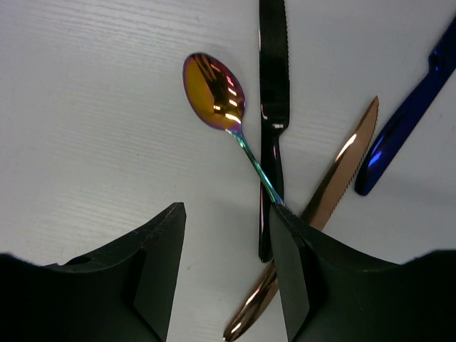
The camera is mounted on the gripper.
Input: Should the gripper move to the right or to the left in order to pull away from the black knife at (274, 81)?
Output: left
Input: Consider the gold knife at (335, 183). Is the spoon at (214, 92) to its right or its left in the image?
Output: left
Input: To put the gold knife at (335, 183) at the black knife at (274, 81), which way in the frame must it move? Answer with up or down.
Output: up
